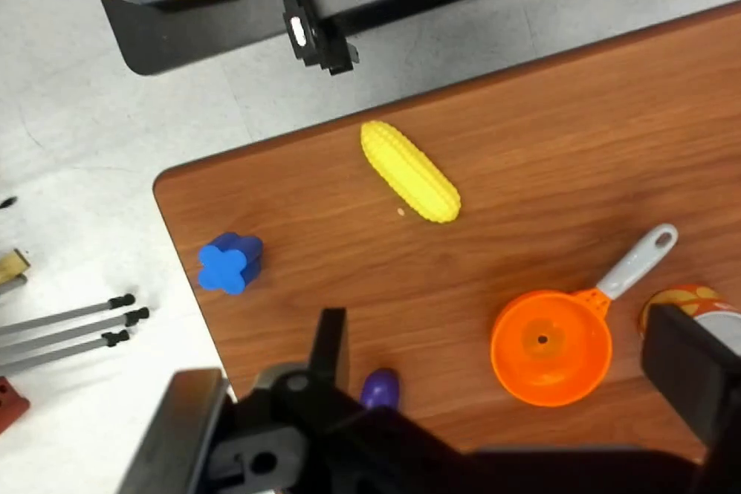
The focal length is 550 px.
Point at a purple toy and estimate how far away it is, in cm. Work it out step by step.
Position in the image: (382, 383)
Endpoints: (363, 388), (399, 389)
Size in the image = √((399 - 363)² + (389 - 388)²) = 36 px
True size ≈ 3.0 cm
Depth = focal length · true size / size in the image = 550 · 3.0 / 36 = 45.8 cm
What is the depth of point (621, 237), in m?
0.411
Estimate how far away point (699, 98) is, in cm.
37.4
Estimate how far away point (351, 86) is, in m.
1.152
